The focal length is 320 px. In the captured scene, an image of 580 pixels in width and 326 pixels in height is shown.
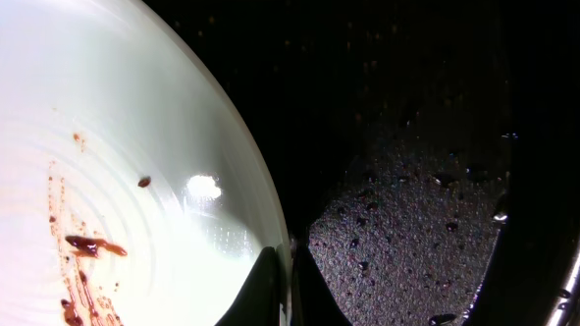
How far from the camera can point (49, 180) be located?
0.102 meters

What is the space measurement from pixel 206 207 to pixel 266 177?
22 mm

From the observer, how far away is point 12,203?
0.342ft

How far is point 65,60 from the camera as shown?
0.089 metres

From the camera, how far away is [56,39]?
88mm

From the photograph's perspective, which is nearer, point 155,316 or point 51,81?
point 51,81

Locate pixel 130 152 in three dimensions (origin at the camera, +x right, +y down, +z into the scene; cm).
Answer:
(-5.0, -0.3, 9.8)

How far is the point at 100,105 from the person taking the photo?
9.3 cm

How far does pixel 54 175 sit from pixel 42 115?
0.065 feet

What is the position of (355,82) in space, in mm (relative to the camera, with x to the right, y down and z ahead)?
(19, -23, 91)

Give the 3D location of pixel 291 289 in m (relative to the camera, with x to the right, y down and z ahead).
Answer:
(0.000, 0.028, 0.071)

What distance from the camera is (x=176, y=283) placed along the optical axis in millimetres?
112

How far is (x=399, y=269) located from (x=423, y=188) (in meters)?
0.031

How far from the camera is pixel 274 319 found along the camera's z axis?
0.060 m

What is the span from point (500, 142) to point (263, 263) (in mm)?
78

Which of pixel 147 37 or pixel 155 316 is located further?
pixel 155 316

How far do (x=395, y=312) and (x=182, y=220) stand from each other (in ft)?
0.275

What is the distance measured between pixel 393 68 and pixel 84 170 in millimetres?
100

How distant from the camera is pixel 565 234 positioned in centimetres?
10.2

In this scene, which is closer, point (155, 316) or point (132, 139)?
point (132, 139)

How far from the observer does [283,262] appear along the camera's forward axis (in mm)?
83
